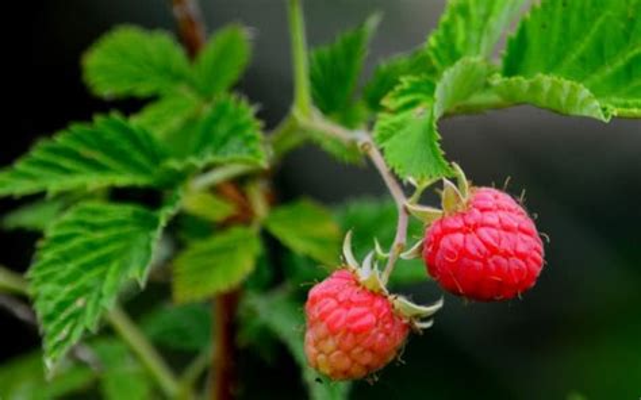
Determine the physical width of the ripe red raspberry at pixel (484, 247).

0.7 inches

